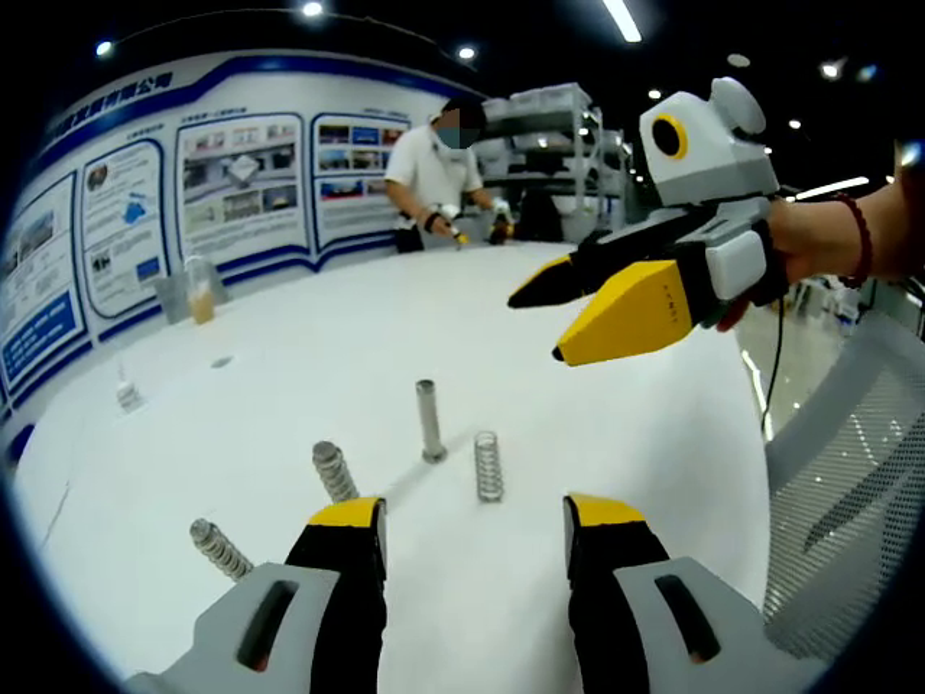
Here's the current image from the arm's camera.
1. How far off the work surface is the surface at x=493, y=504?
0 mm.
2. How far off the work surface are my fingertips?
47 mm.
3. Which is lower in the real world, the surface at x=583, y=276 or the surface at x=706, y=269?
The surface at x=583, y=276.
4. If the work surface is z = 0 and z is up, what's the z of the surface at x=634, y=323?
117 mm.
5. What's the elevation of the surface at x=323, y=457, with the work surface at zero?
55 mm.
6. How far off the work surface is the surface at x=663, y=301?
125 mm.
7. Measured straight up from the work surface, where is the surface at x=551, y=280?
114 mm.
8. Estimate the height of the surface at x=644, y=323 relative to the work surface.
117 mm.
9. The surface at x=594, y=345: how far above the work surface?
109 mm.
